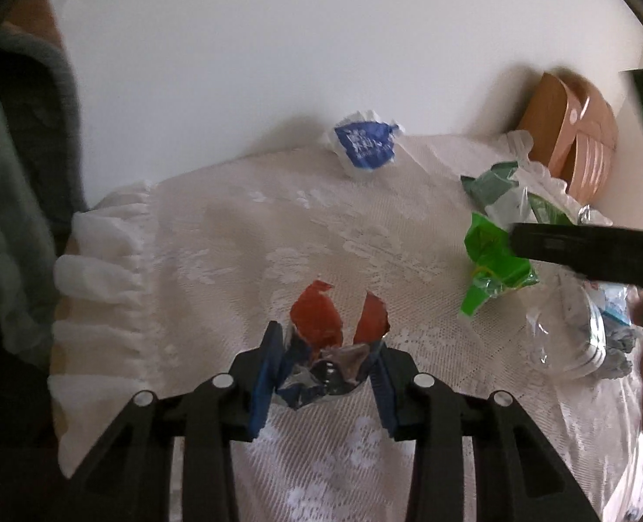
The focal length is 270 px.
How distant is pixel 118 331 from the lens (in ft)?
0.456

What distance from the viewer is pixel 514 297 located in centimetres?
19.1

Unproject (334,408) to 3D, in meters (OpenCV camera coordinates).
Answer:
(0.007, 0.082, 0.135)

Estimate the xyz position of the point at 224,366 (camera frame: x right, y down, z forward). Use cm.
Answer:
(-5.7, 6.2, 14.2)

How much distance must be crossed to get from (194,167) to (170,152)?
0.033 meters

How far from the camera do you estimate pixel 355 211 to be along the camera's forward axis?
23.2 centimetres

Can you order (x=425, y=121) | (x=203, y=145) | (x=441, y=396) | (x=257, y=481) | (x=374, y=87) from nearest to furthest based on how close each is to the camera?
1. (x=441, y=396)
2. (x=257, y=481)
3. (x=203, y=145)
4. (x=374, y=87)
5. (x=425, y=121)

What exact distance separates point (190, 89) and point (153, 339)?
0.215 meters

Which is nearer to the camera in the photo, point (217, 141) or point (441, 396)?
point (441, 396)

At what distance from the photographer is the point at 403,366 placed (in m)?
0.085

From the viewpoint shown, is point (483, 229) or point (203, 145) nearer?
point (483, 229)

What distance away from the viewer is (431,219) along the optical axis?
236 mm

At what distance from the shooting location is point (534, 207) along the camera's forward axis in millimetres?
221

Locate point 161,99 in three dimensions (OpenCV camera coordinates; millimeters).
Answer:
(-147, -151, 183)

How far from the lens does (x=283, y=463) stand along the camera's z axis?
0.113 m

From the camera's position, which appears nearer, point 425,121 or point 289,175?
point 289,175

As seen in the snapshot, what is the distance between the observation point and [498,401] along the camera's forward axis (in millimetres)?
58

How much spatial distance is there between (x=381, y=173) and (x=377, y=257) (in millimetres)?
119

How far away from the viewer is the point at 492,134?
0.410 metres

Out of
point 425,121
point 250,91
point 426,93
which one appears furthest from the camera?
point 425,121

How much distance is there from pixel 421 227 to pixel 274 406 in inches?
7.30

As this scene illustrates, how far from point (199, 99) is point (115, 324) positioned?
0.208 meters

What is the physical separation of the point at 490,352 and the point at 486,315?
0.031 metres
